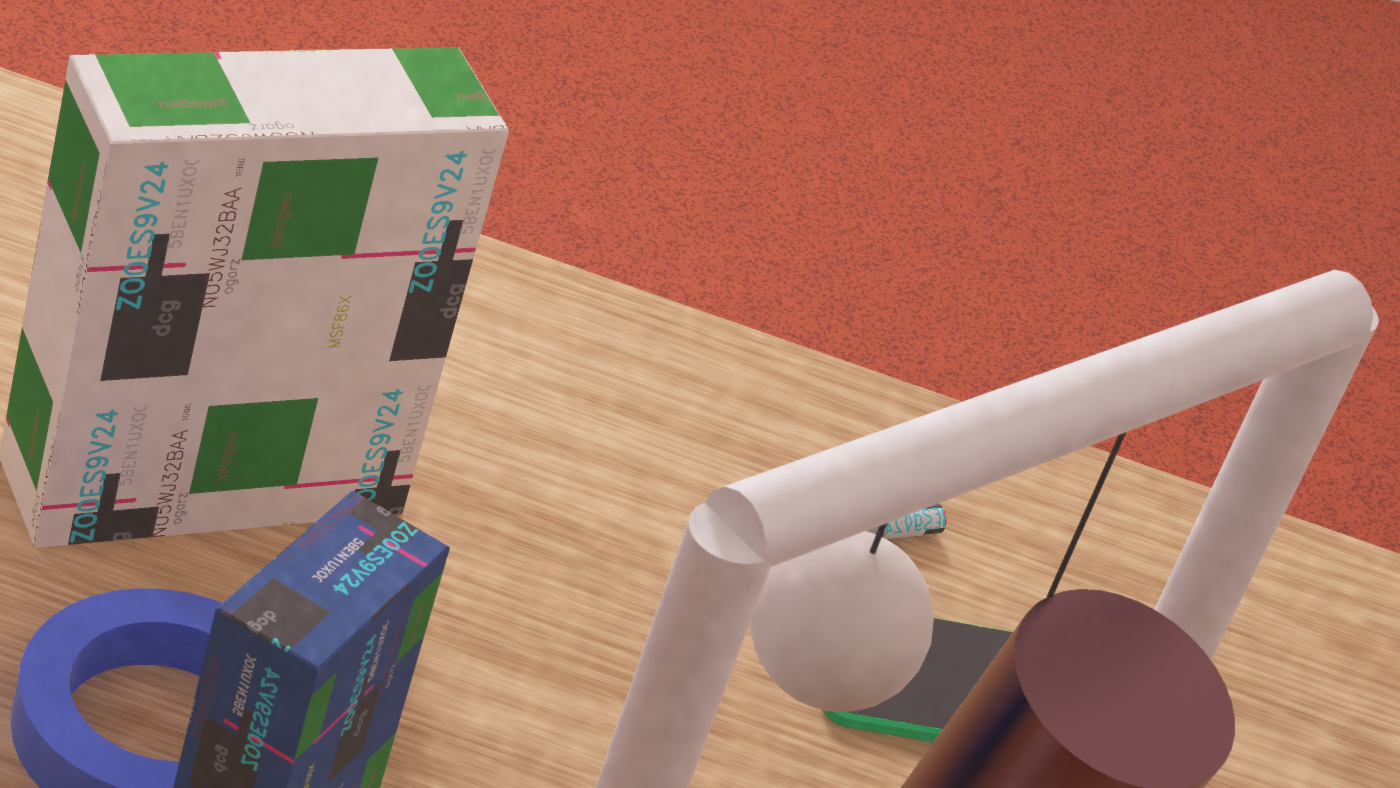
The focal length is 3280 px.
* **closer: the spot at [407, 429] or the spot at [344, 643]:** the spot at [344, 643]
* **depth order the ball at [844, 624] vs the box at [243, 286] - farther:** the box
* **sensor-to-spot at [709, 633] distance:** 0.94 m
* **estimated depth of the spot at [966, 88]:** 3.48 m
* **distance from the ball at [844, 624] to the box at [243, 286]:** 0.40 m
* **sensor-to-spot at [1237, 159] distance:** 3.51 m
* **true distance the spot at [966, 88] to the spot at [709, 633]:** 2.58 m
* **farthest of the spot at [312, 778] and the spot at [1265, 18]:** the spot at [1265, 18]
